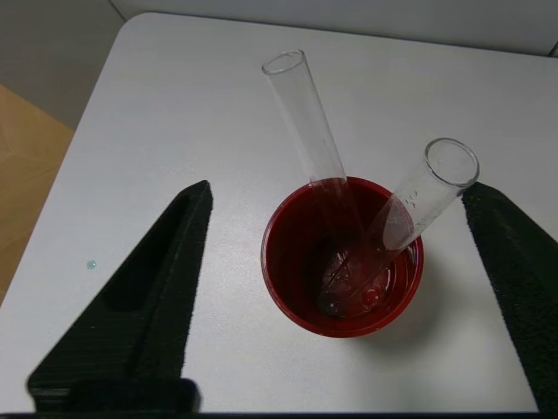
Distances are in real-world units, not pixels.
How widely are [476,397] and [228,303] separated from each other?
0.183 metres

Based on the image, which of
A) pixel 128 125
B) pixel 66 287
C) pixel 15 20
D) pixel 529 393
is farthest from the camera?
pixel 15 20

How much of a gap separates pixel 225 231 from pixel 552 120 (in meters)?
0.271

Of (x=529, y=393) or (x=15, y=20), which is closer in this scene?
(x=529, y=393)

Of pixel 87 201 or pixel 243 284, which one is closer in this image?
pixel 243 284

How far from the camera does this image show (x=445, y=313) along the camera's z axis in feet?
0.861

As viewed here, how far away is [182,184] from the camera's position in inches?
13.03

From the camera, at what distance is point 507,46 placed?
0.992 ft

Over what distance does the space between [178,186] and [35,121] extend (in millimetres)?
1435

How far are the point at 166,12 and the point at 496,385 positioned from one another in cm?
43.0

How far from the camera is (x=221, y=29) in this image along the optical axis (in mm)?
372

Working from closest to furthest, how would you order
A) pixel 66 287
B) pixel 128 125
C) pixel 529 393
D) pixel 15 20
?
1. pixel 529 393
2. pixel 66 287
3. pixel 128 125
4. pixel 15 20

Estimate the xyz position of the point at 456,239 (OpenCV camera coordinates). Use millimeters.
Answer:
(130, 22, 274)

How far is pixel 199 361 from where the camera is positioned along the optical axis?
0.943 ft

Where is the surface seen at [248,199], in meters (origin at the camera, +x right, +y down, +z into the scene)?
(-0.024, -0.008, 0.316)

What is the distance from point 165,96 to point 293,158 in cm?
13.8

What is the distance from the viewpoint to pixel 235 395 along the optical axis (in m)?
0.276

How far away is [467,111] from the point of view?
299mm

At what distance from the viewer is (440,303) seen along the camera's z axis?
265 mm

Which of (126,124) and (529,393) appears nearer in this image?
(529,393)

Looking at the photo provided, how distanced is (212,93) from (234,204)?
0.356 ft

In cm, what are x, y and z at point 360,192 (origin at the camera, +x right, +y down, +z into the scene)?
(4.6, -0.9, 21.4)

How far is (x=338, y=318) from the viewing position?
0.773ft
